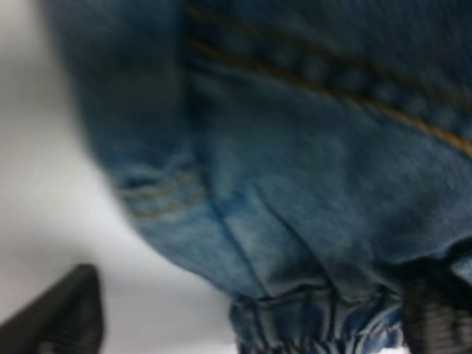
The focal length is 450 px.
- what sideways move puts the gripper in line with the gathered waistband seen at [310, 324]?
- 1.8 cm to the right
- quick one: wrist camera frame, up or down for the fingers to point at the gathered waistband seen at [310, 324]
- down
